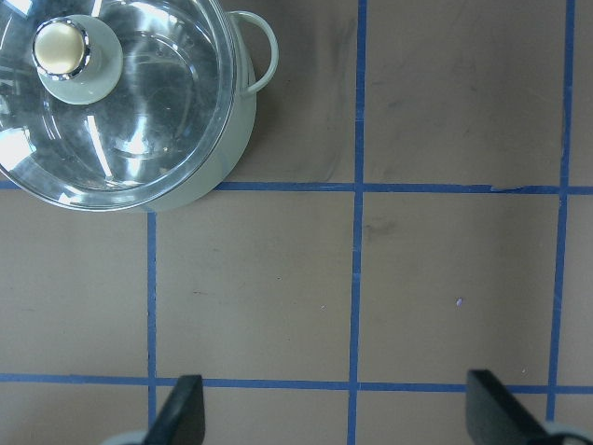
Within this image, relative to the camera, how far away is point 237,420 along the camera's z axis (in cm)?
52.5

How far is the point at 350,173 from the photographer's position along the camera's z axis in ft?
1.636

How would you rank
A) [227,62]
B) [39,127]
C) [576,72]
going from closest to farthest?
[227,62]
[39,127]
[576,72]

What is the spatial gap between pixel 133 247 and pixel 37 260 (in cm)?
11.9

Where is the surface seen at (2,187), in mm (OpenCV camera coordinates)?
(-351, -42, 517)

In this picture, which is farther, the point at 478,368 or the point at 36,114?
the point at 478,368

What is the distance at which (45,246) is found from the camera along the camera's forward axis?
20.46 inches

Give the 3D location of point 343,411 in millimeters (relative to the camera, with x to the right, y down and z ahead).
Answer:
(57, 228, 519)

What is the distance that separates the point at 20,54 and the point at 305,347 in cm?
42.3

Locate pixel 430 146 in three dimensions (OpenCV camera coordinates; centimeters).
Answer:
(15.4, -8.7, 49.2)

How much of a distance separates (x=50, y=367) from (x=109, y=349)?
0.255ft

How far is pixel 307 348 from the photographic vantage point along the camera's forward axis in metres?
0.515

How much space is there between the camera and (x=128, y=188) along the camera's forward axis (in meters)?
0.385

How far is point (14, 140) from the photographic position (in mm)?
390

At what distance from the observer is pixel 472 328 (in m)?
0.505

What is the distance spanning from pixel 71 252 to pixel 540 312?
0.560 meters

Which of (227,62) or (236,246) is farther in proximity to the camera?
(236,246)

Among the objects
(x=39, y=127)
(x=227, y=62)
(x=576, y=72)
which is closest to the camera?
(x=227, y=62)

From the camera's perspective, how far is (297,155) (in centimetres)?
50.0

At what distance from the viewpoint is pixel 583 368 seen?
1.650ft

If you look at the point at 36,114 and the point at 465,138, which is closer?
the point at 36,114

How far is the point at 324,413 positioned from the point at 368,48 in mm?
433
